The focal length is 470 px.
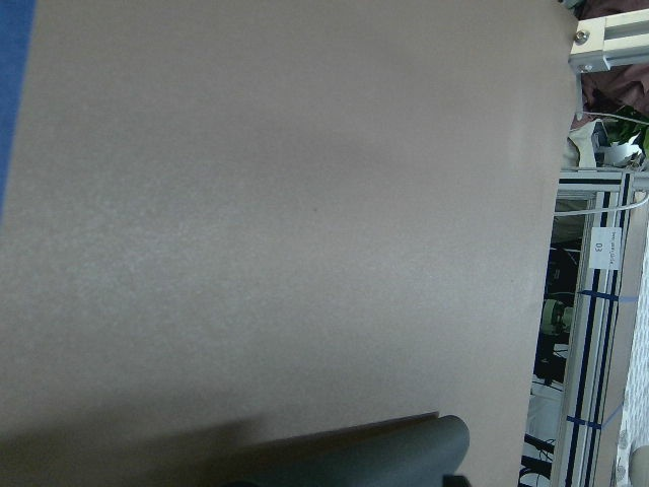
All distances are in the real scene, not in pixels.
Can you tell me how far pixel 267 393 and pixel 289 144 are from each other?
8.7 centimetres

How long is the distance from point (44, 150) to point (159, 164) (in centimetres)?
2.8

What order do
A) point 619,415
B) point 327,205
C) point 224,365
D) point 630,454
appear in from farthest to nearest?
1. point 630,454
2. point 619,415
3. point 327,205
4. point 224,365

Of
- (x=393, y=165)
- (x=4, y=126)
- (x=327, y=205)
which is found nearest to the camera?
(x=4, y=126)

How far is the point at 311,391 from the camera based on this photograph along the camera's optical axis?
0.18m

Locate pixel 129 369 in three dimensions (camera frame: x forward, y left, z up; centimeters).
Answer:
(12.5, 5.2, -3.4)

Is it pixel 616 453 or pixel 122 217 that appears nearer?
pixel 122 217

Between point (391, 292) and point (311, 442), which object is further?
point (391, 292)

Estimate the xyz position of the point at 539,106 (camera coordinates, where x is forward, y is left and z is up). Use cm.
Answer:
(34.5, -15.9, 10.0)

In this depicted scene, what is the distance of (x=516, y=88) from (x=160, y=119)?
0.26 m

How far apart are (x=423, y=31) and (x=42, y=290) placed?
0.19 m

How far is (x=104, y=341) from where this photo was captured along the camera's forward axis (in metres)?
0.12

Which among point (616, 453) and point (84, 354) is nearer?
point (84, 354)

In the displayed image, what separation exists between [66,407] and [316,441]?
0.10 meters

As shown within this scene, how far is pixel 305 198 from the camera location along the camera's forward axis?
16.9 centimetres

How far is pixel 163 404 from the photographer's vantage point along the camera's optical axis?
0.439 feet

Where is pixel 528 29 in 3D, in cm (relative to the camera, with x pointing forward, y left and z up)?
(31.5, -13.8, 14.3)

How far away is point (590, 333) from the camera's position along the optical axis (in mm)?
920

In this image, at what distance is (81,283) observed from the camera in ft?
0.37

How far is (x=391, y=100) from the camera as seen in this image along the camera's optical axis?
203 mm

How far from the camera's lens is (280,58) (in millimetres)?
153

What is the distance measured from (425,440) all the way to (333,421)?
0.05 metres

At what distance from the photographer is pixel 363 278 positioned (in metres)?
0.20
